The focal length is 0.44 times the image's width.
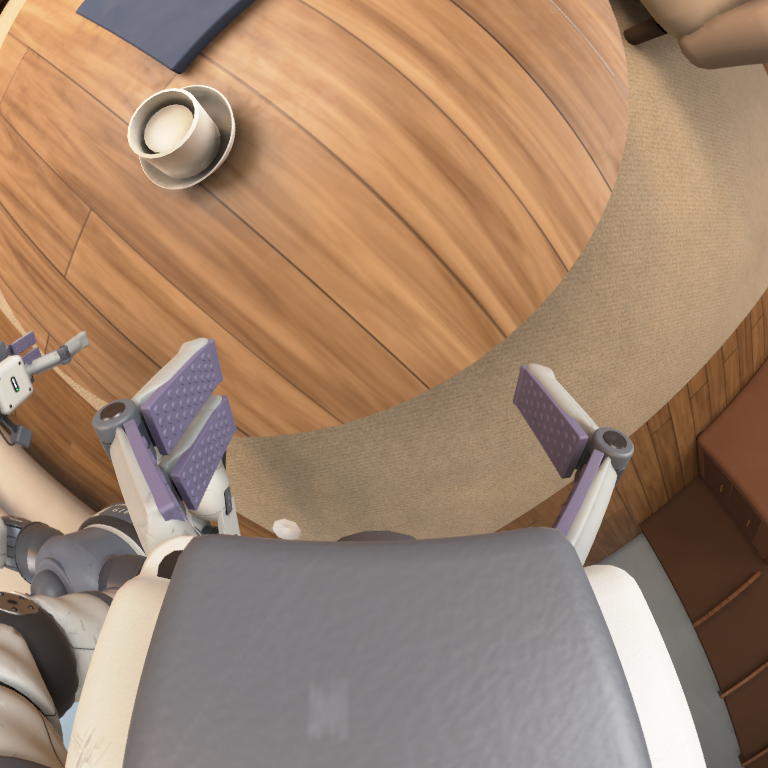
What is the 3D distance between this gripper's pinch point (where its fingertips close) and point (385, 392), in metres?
0.387

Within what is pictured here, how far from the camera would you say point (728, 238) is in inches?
29.52

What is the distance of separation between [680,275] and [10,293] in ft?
6.221

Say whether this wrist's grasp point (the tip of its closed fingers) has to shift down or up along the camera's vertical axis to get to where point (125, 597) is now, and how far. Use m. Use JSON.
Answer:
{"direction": "down", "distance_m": 0.030}

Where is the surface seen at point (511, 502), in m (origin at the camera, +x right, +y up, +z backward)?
(0.553, -0.514, -1.341)

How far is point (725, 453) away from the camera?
1.081 metres

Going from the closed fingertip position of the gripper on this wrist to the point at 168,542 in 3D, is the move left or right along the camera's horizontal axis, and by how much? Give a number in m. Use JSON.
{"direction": "left", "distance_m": 0.030}

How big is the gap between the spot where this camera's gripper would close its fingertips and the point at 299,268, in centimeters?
34.1

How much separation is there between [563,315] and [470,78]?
0.786 meters

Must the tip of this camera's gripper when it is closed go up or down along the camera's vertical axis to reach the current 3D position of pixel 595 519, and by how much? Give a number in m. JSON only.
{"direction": "down", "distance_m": 0.033}

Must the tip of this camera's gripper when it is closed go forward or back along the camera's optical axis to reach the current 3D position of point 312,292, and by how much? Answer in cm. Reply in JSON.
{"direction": "forward", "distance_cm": 30.4}

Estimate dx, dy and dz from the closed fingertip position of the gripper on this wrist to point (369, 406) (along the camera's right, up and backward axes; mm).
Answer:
(-18, -35, -399)

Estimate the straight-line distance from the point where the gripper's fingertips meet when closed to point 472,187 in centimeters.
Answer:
36.6

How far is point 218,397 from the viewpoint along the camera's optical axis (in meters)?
0.128

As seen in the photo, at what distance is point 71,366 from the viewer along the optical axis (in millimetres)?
464

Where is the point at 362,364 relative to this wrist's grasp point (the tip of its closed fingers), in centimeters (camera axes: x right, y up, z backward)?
(-2.6, 2.9, -36.1)

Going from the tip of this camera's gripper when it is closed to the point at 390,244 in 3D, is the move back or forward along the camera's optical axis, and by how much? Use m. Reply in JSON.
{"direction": "forward", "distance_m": 0.277}

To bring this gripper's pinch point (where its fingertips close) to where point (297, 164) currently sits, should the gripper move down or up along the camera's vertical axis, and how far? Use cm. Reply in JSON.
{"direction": "up", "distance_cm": 27.2}

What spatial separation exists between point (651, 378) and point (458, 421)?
2.716 feet

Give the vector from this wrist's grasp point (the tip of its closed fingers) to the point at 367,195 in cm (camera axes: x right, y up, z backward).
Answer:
(-1.5, 23.4, -24.3)
